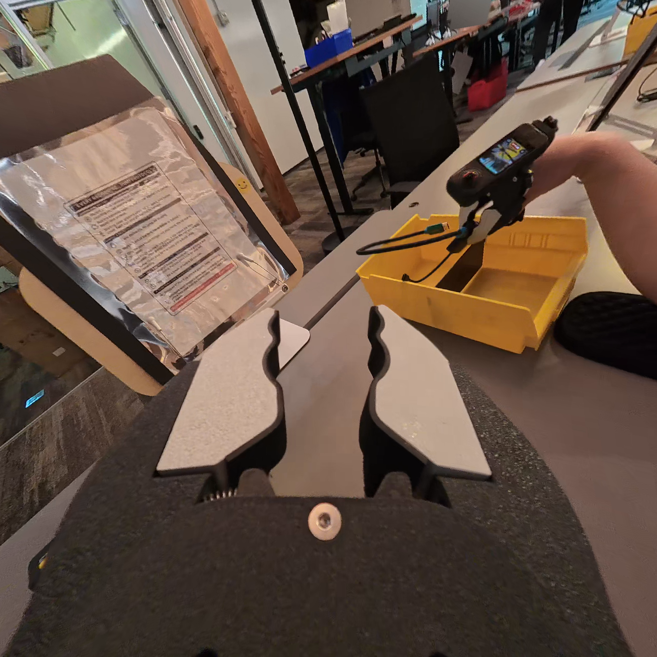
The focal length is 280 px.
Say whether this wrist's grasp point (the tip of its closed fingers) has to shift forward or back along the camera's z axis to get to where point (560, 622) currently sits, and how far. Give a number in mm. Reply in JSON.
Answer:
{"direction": "back", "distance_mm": 105}

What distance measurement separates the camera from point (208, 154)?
43.2cm

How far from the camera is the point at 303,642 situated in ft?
0.12

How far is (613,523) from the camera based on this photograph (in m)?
0.25

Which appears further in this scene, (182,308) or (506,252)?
(506,252)

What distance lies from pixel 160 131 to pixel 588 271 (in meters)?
0.70

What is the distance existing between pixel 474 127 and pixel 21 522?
5.16 meters

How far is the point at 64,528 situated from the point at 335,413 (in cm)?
40.0

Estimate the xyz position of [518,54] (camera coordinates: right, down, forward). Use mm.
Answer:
(3077, -4426, 4454)

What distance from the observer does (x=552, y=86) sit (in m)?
1.28

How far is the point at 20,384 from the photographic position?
277.9 centimetres

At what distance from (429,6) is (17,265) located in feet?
17.43

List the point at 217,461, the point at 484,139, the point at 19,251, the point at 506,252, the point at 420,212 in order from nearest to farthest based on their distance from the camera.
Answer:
the point at 217,461
the point at 19,251
the point at 506,252
the point at 420,212
the point at 484,139

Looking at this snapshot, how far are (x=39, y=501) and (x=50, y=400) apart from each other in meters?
1.13

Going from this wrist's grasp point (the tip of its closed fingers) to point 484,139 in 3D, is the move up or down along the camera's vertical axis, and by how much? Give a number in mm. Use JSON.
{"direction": "up", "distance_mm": 756}

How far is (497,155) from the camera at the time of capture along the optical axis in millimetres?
333

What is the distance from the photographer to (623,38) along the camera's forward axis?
136.9cm

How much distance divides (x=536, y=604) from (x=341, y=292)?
63.4 centimetres

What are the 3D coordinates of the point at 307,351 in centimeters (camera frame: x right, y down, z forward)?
(-4.3, 4.7, 55.8)

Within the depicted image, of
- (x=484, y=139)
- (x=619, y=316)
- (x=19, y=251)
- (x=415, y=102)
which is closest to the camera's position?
(x=19, y=251)

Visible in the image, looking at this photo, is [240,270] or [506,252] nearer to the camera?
[240,270]

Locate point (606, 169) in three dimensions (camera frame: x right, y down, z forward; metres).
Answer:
(0.326, -0.186, 0.323)

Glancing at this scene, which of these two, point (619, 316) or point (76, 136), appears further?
point (619, 316)

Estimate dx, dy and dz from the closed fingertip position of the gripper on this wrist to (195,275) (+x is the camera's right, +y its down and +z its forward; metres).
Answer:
(-0.202, -0.072, 0.276)

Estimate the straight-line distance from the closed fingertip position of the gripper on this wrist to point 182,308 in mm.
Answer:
344

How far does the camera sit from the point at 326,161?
492.1 cm

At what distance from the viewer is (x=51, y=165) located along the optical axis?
0.33 meters
